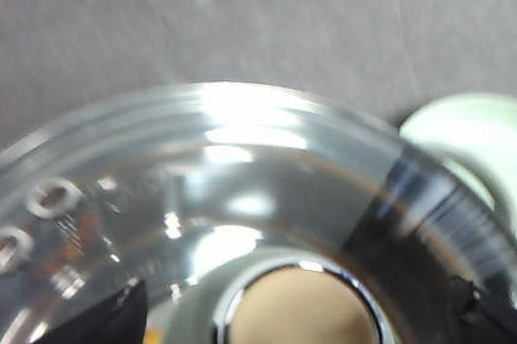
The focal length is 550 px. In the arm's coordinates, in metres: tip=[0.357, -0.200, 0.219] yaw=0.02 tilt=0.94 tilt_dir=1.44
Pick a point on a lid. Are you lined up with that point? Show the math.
Lid: at (376, 236)
Spot straight below the gripper: (288, 314)
Offset right in the image ≈ 0.056 m
Offset up in the image ≈ 0.069 m
Image right, in the arm's axes = (cos(yaw), sin(yaw)) = (cos(0.02), sin(0.02)) = (1.000, 0.020)
Image up, in the arm's axes = (-sin(yaw), cos(yaw)) = (-0.020, 1.000)
Move = offset right × image right + offset up × image up = 0.056 × (1.000, 0.020) + 0.069 × (-0.020, 1.000) = (0.055, 0.070) m
Target = tip + move = (0.357, -0.200) + (0.055, 0.070) = (0.412, -0.130) m
Distance to move = √(0.055² + 0.070²) = 0.089 m
Lined up (within 0.02 m)? 0.089 ≥ 0.02, so no
